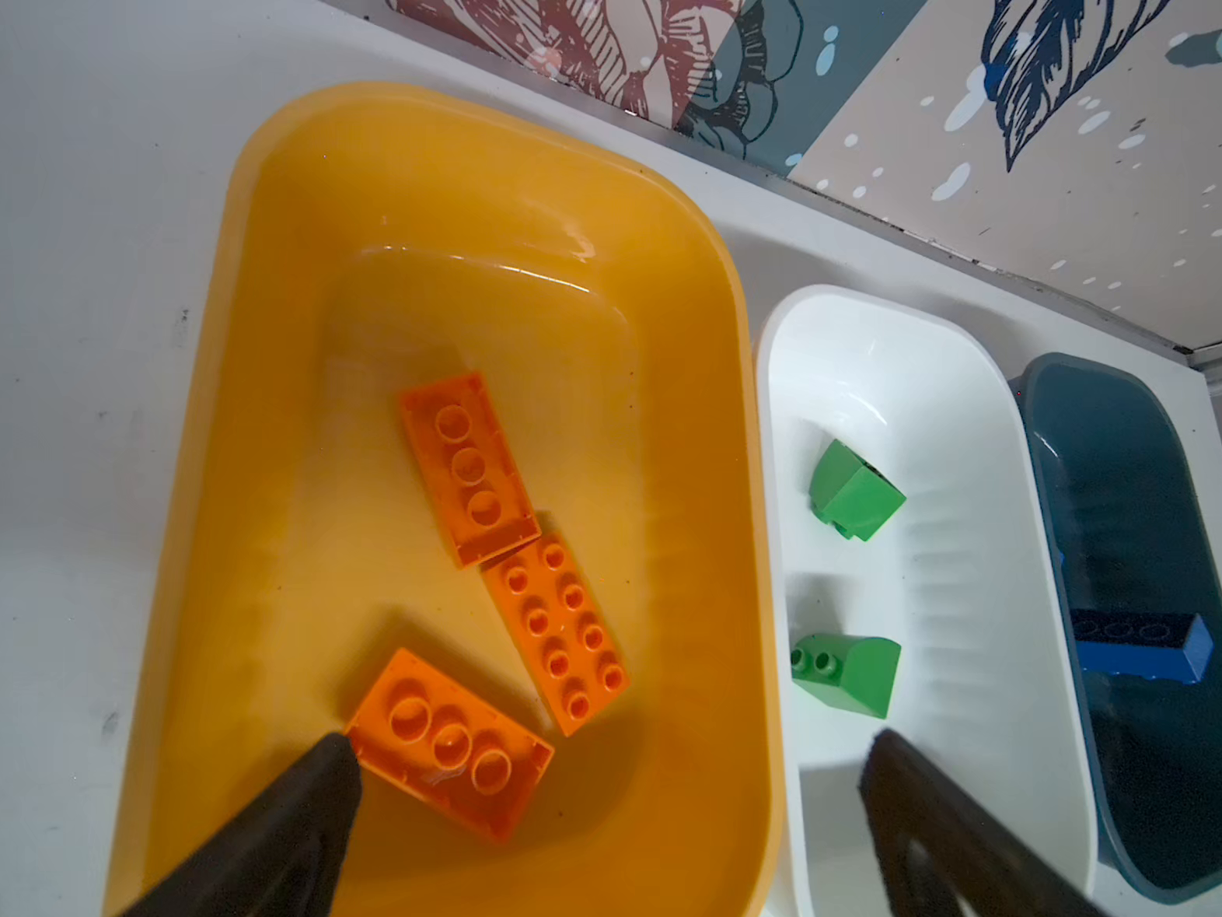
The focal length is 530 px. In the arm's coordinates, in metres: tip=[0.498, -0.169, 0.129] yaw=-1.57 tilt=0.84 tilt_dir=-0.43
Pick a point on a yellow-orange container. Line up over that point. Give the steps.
Yellow-orange container: pixel (251, 405)
Where the gripper would land: (482, 690)
Gap right in the picture: about -0.074 m
Gap up in the picture: about 0.076 m
Picture right, in the arm's axes = (cos(yaw), sin(yaw)) = (cos(-1.57), sin(-1.57)) = (0.001, -1.000)
Picture up, in the arm's axes = (-sin(yaw), cos(yaw)) = (1.000, 0.001)
Move = gap right * picture right + gap up * picture up = -0.074 * (0.001, -1.000) + 0.076 * (1.000, 0.001) = (0.076, 0.074) m
Goal = tip + move = (0.498, -0.169) + (0.076, 0.074) = (0.574, -0.095) m
Distance to move = sqrt(0.076^2 + 0.074^2) = 0.106 m
Lined up already (within 0.02 m)? 0.106 >= 0.02, so no
